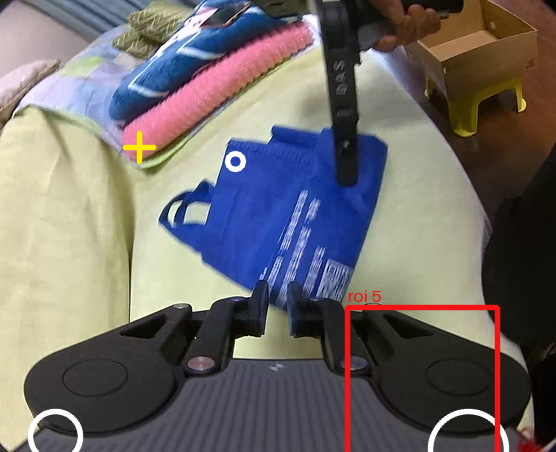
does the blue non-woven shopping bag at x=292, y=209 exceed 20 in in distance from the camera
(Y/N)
N

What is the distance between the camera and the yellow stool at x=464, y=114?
19.1 in

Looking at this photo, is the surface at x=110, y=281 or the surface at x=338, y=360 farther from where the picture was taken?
The surface at x=110, y=281

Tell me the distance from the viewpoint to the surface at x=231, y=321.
3.6 in

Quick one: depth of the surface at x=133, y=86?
18.0 in

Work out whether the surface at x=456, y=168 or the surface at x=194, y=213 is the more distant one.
The surface at x=194, y=213

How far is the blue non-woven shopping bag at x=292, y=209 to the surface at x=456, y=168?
6.4 in

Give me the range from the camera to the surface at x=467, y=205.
7.0 in

